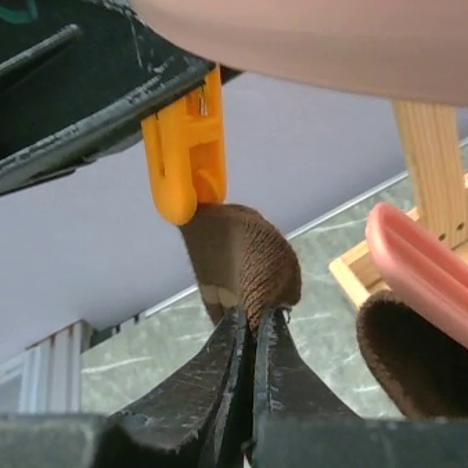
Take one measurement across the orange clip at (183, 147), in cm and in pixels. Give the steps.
Physical size ≈ 2.2 cm
Opposite edges: (146, 151), (225, 144)
Size in the image = √((225 - 146)² + (151 - 144)²) = 79 px
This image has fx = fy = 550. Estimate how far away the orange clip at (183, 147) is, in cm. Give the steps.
Distance from the camera = focal length · physical size / size in the image = 550 · 2.2 / 79 = 15.3 cm
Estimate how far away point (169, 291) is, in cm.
73.8
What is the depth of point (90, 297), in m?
0.71
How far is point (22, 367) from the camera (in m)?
0.73
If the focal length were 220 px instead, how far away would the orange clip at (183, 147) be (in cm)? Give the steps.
Distance from the camera = focal length · physical size / size in the image = 220 · 2.2 / 79 = 6.1 cm
